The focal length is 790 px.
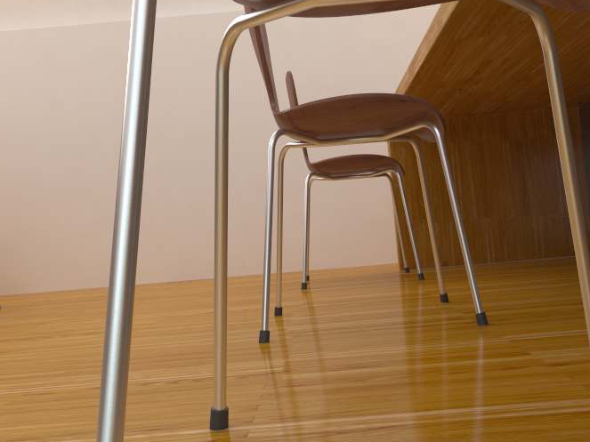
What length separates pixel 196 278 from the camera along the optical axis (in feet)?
11.7

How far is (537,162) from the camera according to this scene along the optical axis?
116 inches

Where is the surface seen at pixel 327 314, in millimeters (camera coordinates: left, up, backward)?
(-67, -194, -1663)

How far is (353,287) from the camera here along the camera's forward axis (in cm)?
233

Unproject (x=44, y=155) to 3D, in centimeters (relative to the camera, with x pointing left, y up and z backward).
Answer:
(114, 30, -360)

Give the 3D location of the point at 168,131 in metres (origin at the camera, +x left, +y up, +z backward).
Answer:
(0.57, 0.41, -3.58)

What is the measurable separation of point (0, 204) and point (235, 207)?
1.07m

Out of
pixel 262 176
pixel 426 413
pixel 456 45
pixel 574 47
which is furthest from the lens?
pixel 262 176

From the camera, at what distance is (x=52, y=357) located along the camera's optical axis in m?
1.36

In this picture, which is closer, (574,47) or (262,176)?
(574,47)

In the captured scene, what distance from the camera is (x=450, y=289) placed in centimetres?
200

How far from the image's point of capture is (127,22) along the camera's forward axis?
11.8ft

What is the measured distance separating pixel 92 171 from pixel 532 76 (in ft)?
6.98

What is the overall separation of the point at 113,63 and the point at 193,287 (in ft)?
4.04

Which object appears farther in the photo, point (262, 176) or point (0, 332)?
point (262, 176)

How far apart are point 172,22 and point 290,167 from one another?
864 mm

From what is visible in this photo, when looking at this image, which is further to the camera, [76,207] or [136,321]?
[76,207]

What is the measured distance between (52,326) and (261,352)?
87 centimetres

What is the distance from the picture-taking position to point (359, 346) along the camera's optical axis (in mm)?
1184

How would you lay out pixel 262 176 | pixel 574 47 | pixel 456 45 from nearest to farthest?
pixel 456 45 < pixel 574 47 < pixel 262 176

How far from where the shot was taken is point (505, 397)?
2.55 ft

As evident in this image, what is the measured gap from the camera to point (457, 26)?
61.0 inches

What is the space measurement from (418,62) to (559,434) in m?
1.43
